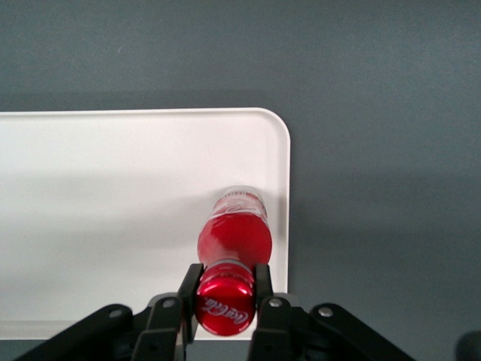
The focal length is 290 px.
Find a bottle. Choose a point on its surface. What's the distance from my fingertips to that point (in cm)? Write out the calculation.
Where the fingertips would meet: pixel (225, 280), depth: about 15.5 cm
Bottle: pixel (234, 242), depth: about 16.2 cm
Ahead = object depth - fingertip depth = 16.2 - 15.5 = 0.7 cm
Right of the fingertips: about 0.5 cm
Down from the fingertips: about -1.9 cm
Distance = sqrt(ahead^2 + right^2 + down^2) = sqrt(0.7^2 + 0.5^2 + (-1.9)^2) = 2.1 cm
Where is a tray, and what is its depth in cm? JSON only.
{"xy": [109, 193], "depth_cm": 29.4}
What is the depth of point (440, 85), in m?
0.278
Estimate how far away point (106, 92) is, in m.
0.274
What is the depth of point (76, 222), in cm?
30.1
